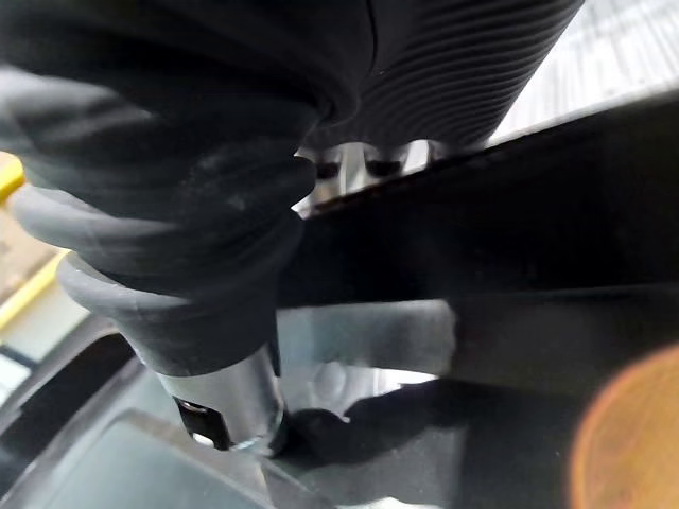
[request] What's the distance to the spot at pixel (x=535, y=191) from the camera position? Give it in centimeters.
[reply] 8.2 cm.
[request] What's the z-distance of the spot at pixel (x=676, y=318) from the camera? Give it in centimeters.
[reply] 7.4 cm.
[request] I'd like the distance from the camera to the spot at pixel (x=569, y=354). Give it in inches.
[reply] 3.1 in.
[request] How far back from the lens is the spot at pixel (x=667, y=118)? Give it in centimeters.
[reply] 6.5 cm.
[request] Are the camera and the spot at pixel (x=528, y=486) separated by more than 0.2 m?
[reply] No.
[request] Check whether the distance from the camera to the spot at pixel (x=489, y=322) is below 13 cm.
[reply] Yes.
